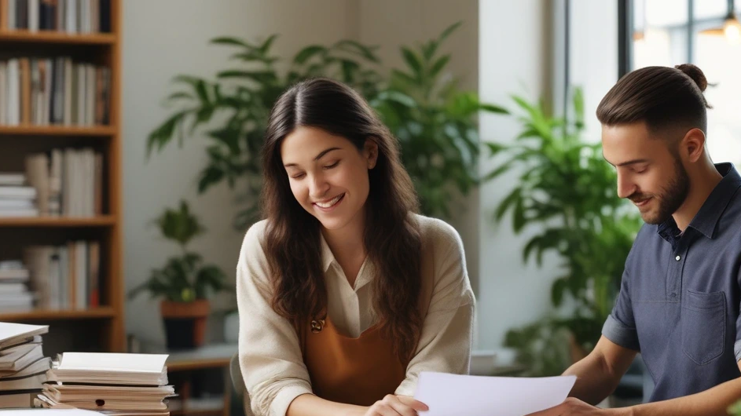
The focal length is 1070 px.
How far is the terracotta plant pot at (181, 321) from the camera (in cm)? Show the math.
Edges: (184, 301), (184, 350)
Real size ≈ 17.8 cm
Apparent size = 350 − 301 = 49 px
Distance from the camera = focal length × real size / apparent size = 1070 × 17.8 / 49 = 388.7 cm
